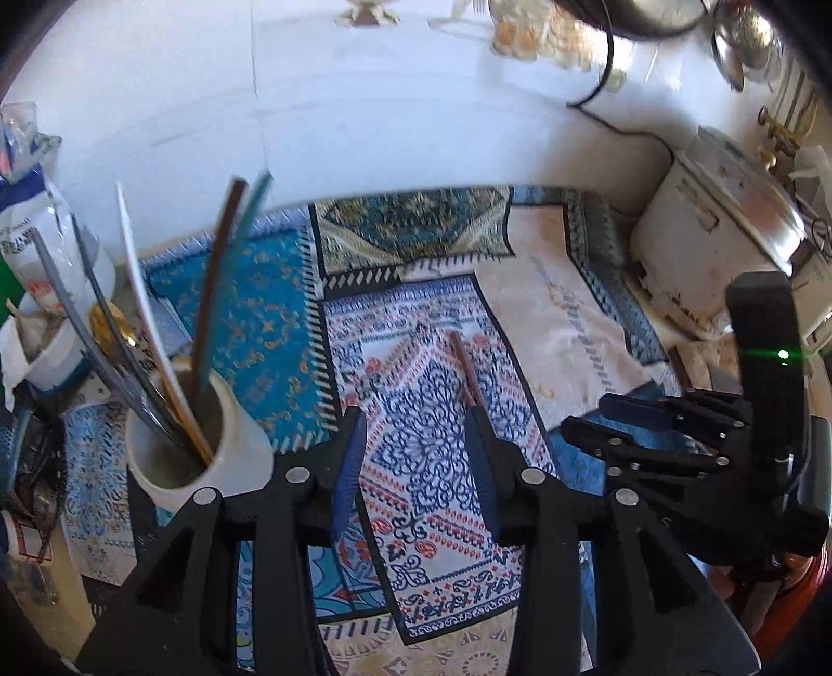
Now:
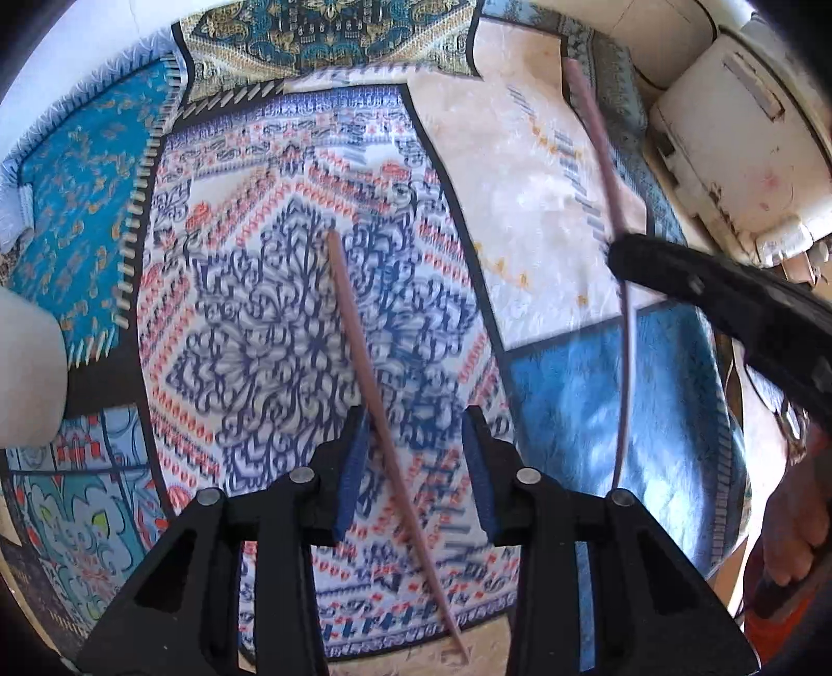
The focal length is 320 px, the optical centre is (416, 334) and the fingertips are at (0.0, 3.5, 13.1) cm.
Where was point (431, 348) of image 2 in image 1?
[512, 434]
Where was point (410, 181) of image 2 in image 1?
[490, 348]
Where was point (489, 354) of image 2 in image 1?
[539, 433]
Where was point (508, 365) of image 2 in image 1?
[548, 438]
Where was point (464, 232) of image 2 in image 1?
[520, 374]
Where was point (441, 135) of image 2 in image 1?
[500, 312]
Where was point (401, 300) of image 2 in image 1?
[495, 412]
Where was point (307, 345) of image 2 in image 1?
[453, 437]
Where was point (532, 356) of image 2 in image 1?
[560, 432]
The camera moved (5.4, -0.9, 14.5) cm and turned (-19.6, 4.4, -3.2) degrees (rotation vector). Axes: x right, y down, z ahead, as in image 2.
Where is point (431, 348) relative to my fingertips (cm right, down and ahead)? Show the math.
Same point in image 1: (512, 434)
Lens distortion: too large to triangulate
Depth by eye ≈ 13.9 cm
Right of the camera = (x − centre x) × depth / focal length = (431 − 416) × 13.9 / 320 = 0.7 cm
Down from the camera = (y − centre y) × depth / focal length = (348 − 334) × 13.9 / 320 = 0.6 cm
Offset = (right, down, depth) − fingertips = (0.7, 0.6, 13.9) − (0.0, 3.5, 13.1) = (0.7, -2.9, 0.8) cm
Is that point where the fingertips would close? no
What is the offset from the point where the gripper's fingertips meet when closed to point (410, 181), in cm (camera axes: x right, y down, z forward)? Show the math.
Same point in image 1: (490, 348)
Lens distortion: too large to triangulate
Depth by eye ≈ 15.4 cm
Right of the camera ≈ -0.4 cm
Down from the camera ≈ -8.0 cm
Offset = (right, down, depth) − fingertips = (-0.4, -8.0, 15.4) − (0.0, 3.5, 13.1) = (-0.4, -11.5, 2.3) cm
Is that point where the fingertips would close? no
